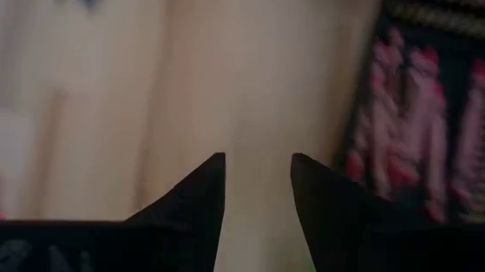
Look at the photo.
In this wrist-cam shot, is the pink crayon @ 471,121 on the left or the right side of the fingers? right
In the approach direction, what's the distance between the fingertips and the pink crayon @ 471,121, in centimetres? 7.6 cm
